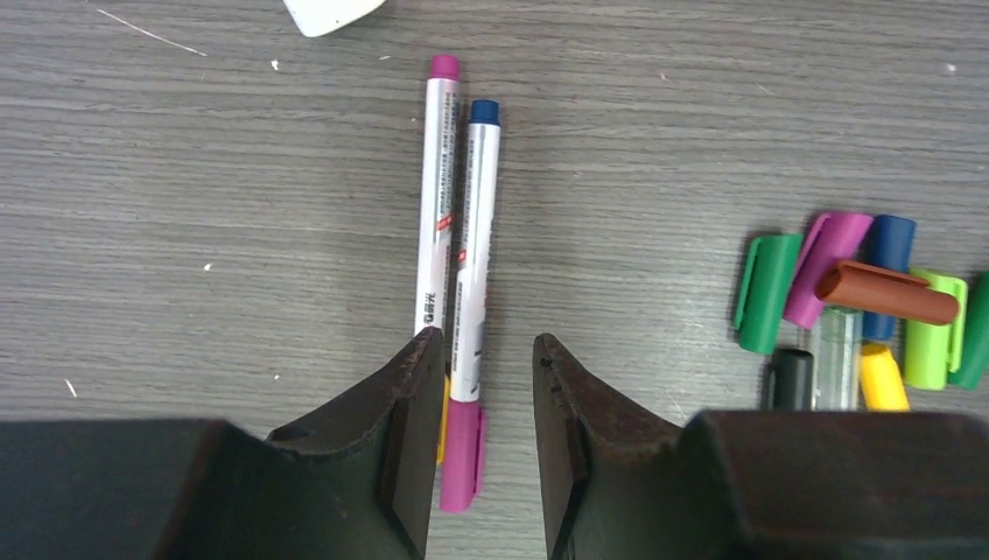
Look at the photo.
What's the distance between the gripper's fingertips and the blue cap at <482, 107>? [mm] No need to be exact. 74
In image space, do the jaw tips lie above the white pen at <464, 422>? yes
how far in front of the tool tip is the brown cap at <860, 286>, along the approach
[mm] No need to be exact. 16
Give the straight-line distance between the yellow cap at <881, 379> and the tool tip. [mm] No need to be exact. 137
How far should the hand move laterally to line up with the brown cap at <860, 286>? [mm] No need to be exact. 116 to the right
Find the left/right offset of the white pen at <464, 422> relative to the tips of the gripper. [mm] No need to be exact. 8 to the left
